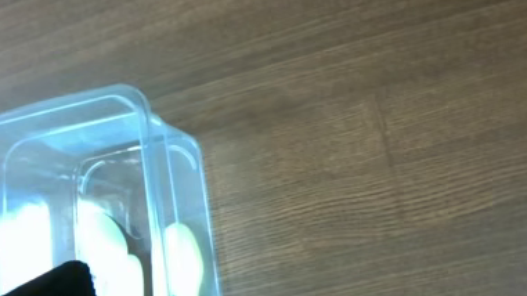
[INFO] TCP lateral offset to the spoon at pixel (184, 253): left: 4 inches
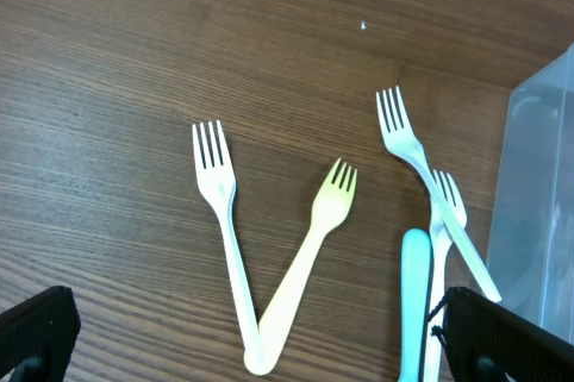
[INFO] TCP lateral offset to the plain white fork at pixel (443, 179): right: 5 inches
